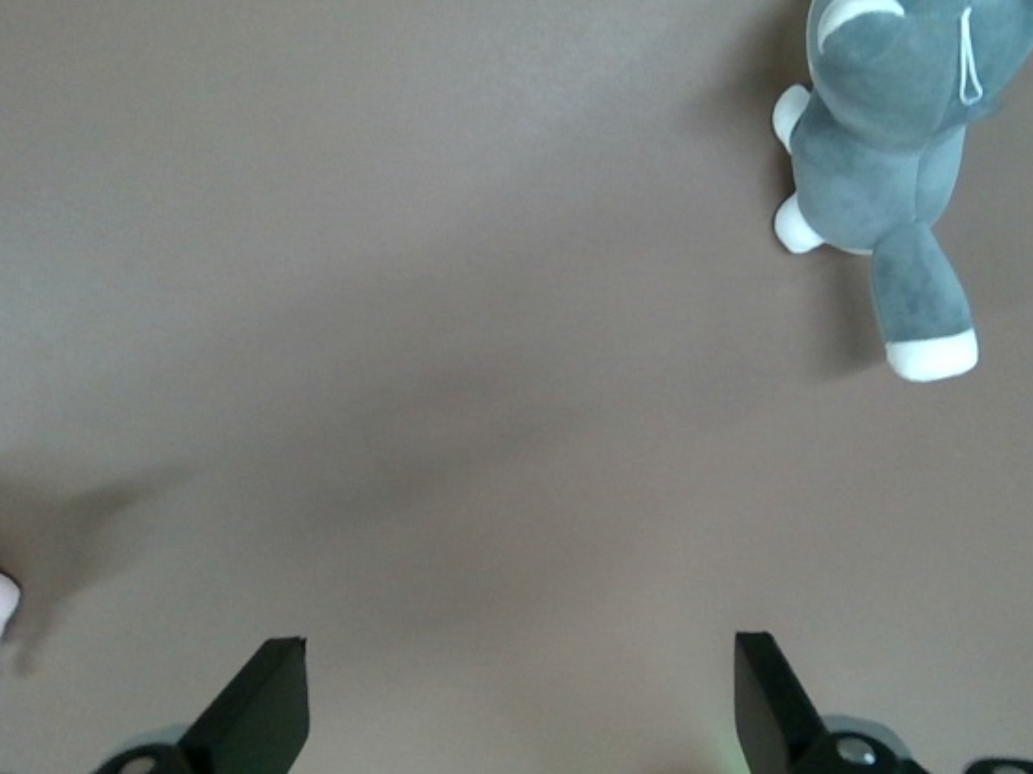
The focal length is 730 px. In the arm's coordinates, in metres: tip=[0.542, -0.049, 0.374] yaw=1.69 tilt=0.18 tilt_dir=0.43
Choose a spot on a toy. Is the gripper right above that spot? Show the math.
Toy: pixel (928, 17)
Going straight down, the gripper lands at: (519, 318)
Error right in the image ~ 0.202 m
Error up in the image ~ 0.173 m
Image right, in the arm's axes = (cos(yaw), sin(yaw)) = (cos(1.69), sin(1.69)) = (-0.119, 0.993)
Image up, in the arm's axes = (-sin(yaw), cos(yaw)) = (-0.993, -0.119)
Move = error right * image right + error up * image up = 0.202 * (-0.119, 0.993) + 0.173 * (-0.993, -0.119) = (-0.196, 0.180) m
Goal = tip + move = (0.542, -0.049) + (-0.196, 0.180) = (0.346, 0.131) m
Length of the move = sqrt((-0.196)**2 + 0.180**2) = 0.266 m
Lined up (within 0.02 m)? 0.266 >= 0.02, so no
